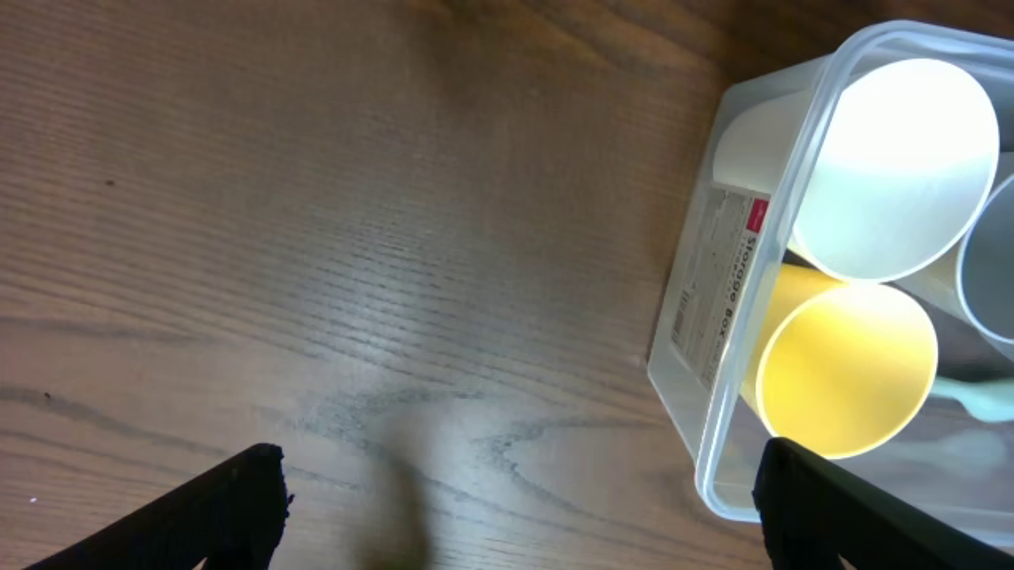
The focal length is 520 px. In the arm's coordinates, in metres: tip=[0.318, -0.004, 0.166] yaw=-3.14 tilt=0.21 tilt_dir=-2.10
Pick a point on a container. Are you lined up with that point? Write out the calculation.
Container: pixel (941, 466)
Spot straight below the gripper: (472, 257)
Gap right in the image ≈ 0.307 m
Gap up in the image ≈ -0.143 m
Image right, in the arm's axes = (cos(yaw), sin(yaw)) = (cos(-3.14), sin(-3.14)) = (-1.000, -0.002)
Image up, in the arm's axes = (-sin(yaw), cos(yaw)) = (0.002, -1.000)
Move = gap right × image right + gap up × image up = 0.307 × (-1.000, -0.002) + (-0.143) × (0.002, -1.000) = (-0.307, 0.142) m
Target = tip + move = (0.318, -0.004) + (-0.307, 0.142) = (0.011, 0.138) m
Distance to move = √((-0.307)² + 0.142²) = 0.338 m
Lined up (within 0.02 m)? 0.338 ≥ 0.02, so no
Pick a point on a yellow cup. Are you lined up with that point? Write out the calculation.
Yellow cup: pixel (843, 363)
Spot straight below the gripper: (472, 257)
Gap right in the image ≈ 0.166 m
Gap up in the image ≈ -0.036 m
Image right, in the arm's axes = (cos(yaw), sin(yaw)) = (cos(-3.14), sin(-3.14)) = (-1.000, -0.002)
Image up, in the arm's axes = (-sin(yaw), cos(yaw)) = (0.002, -1.000)
Move = gap right × image right + gap up × image up = 0.166 × (-1.000, -0.002) + (-0.036) × (0.002, -1.000) = (-0.166, 0.036) m
Target = tip + move = (0.318, -0.004) + (-0.166, 0.036) = (0.152, 0.032) m
Distance to move = √((-0.166)² + 0.036²) = 0.170 m
Lined up (within 0.02 m)? 0.170 ≥ 0.02, so no
